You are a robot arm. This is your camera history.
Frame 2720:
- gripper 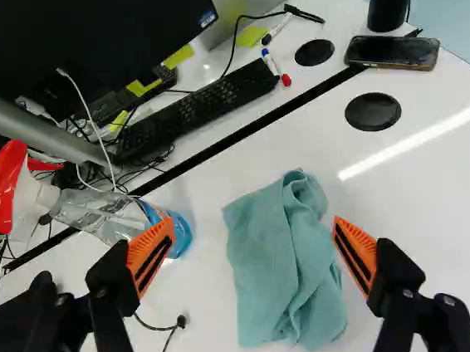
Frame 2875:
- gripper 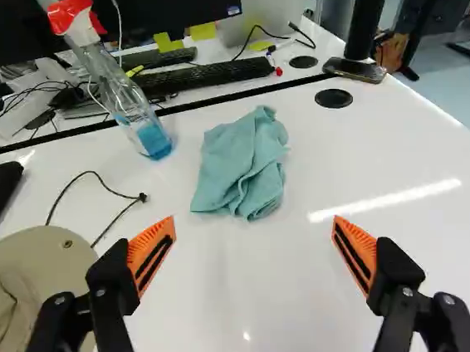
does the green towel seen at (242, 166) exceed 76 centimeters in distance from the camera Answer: no
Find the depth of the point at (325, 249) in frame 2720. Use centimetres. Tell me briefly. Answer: Looks like 24.5 centimeters.
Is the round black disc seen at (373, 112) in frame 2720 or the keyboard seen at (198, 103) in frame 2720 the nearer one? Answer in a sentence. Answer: That's the round black disc.
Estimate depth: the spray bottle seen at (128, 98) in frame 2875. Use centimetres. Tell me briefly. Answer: Maybe 35.7 centimeters.
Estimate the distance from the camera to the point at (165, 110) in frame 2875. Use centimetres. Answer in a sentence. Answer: The depth is 56.7 centimeters.
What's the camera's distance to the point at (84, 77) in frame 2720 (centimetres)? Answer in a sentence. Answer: I'd estimate 41.0 centimeters.
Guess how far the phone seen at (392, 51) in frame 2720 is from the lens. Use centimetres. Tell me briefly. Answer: Roughly 36.6 centimeters from the viewpoint.
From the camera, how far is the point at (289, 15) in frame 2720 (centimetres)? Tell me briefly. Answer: Depth: 54.9 centimeters.
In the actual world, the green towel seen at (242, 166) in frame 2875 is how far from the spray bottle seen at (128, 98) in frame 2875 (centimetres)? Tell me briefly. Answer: About 23.0 centimeters, straight-line.
